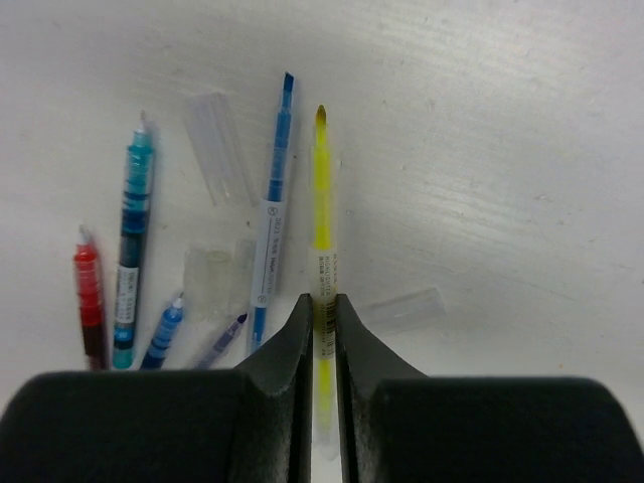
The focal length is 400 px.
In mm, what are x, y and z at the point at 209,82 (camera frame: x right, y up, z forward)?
(-43, 59, 140)

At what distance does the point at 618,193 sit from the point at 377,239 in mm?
93

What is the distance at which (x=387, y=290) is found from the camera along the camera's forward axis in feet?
0.56

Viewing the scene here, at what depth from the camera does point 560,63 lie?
13.1cm

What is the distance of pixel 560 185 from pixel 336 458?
177 mm

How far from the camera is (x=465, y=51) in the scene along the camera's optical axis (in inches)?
5.17

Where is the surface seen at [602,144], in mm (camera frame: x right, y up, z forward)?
(98, 37, 141)

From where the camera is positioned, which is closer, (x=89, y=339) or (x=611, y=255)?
(x=611, y=255)

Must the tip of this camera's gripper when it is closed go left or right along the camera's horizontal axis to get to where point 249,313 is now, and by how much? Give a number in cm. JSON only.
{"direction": "left", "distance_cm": 3.5}

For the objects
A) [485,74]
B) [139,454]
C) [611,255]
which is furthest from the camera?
[611,255]

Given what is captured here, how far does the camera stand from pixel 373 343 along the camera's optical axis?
3.81 inches

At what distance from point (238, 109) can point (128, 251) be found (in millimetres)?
75

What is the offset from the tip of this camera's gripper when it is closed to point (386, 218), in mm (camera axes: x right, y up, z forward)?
(24, 29, 8)

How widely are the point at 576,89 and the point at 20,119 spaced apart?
0.665 feet

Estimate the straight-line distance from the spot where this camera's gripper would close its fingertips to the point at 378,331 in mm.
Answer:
44

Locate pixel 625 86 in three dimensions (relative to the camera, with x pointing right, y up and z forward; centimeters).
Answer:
(10.0, 5.5, 13.3)

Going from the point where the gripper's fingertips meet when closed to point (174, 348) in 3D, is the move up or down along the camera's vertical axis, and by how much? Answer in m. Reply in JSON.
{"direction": "down", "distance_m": 0.031}

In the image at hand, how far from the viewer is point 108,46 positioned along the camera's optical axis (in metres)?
0.14

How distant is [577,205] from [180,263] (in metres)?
0.16

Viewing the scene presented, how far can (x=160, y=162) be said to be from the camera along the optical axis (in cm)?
15.3

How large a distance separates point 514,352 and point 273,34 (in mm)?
167

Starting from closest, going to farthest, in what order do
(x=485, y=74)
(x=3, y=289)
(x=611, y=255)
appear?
(x=485, y=74) → (x=611, y=255) → (x=3, y=289)

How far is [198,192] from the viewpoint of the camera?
15.7cm

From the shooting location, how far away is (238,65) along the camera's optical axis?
13.7 cm

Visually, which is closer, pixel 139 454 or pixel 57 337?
pixel 139 454

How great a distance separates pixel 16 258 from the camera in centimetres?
17.5

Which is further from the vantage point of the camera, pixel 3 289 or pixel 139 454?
pixel 3 289
